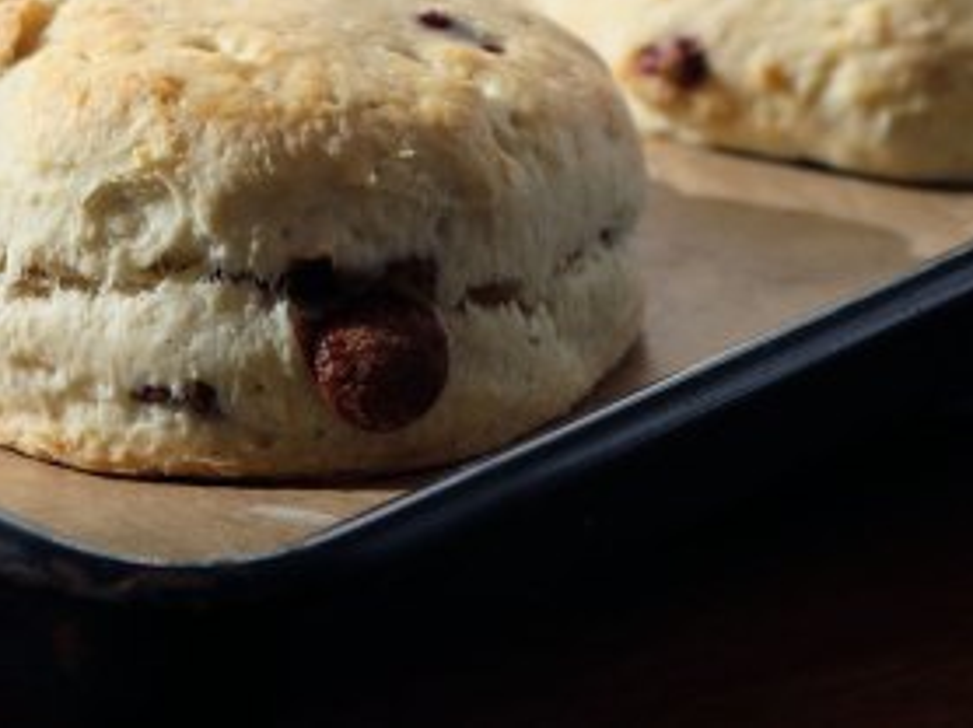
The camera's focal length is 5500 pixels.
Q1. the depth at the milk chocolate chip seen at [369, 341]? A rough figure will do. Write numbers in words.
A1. four hundred forty-two millimetres

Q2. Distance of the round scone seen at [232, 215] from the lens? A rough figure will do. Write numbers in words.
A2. four hundred forty-five millimetres

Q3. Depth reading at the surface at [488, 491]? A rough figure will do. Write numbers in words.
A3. four hundred twelve millimetres

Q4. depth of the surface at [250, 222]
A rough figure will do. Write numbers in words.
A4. four hundred forty-five millimetres

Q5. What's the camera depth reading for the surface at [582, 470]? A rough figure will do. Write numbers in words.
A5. four hundred eighteen millimetres

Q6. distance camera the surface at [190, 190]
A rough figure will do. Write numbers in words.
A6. four hundred forty-seven millimetres

